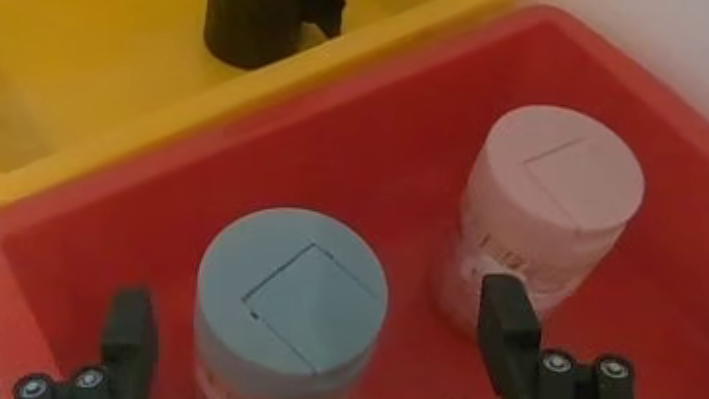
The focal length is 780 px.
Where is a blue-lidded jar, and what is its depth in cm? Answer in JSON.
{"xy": [287, 305], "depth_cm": 19.3}
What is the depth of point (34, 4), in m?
0.37
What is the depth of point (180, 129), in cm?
24.4
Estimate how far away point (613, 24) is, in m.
0.32
